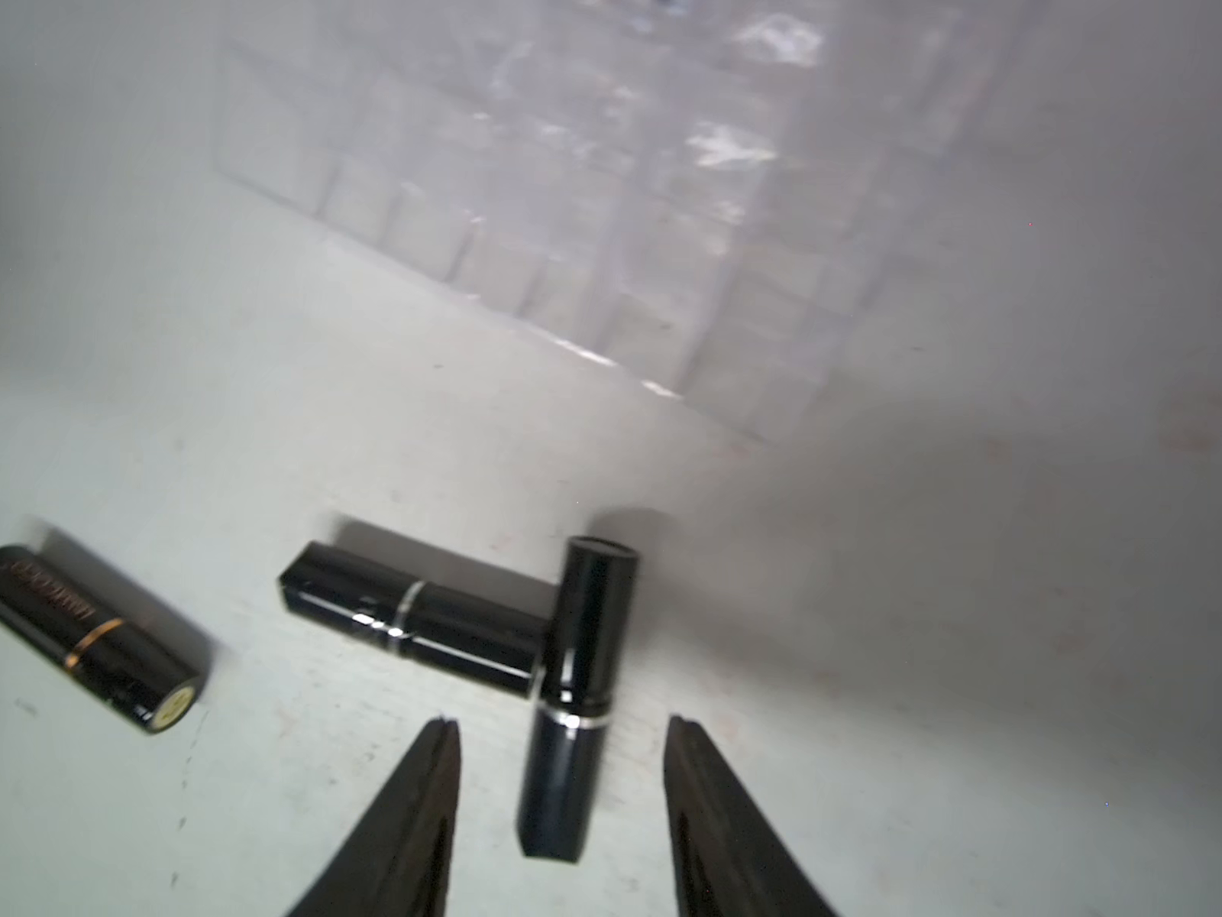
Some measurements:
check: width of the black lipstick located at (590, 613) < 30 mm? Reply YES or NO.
YES

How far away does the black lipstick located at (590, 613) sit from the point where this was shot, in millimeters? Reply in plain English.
Measured from the camera, the black lipstick located at (590, 613) is 130 mm away.

